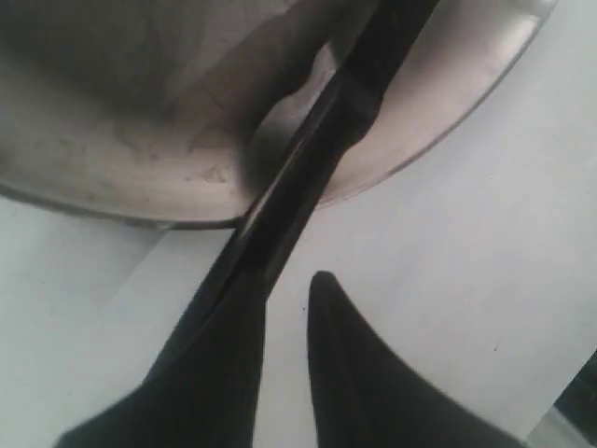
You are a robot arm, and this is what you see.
I want to know how far the point at column 503, row 380 is from the point at column 416, row 362. (in centimeters) ~10.2 cm
i need the depth for the point at column 503, row 380
(in centimeters) ~31.5 cm
Which of the point at column 371, row 317 and the point at column 453, row 373 is at the front, depth-wise? The point at column 371, row 317
Can you tell how much farther the camera is from the point at column 416, row 362 than from the point at column 469, row 62 (centimeters)? ~8.8 cm
Which of the point at column 54, row 74 and the point at column 113, row 374 is at the front, depth-wise? The point at column 54, row 74
